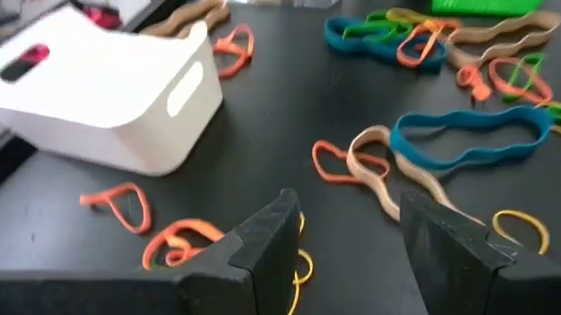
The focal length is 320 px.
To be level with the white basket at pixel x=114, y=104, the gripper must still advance 26.0 cm.
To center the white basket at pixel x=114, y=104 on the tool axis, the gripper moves 24.6 cm left and 2.3 cm down.
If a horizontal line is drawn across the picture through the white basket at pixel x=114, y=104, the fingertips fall below it.
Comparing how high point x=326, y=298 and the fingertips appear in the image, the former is lower.
